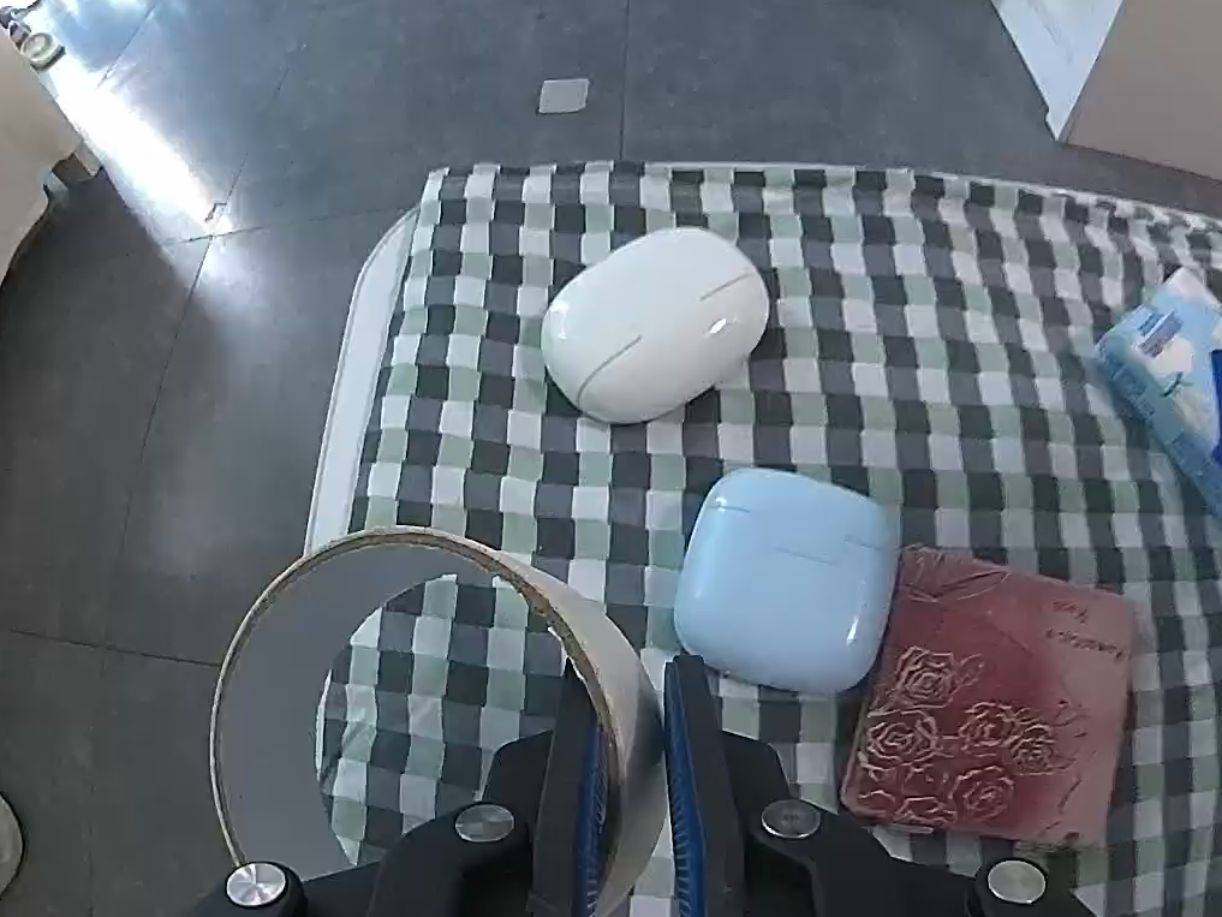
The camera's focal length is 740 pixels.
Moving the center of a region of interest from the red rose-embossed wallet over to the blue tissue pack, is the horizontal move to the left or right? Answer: Right
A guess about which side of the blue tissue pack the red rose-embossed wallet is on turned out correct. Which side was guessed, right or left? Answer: Left
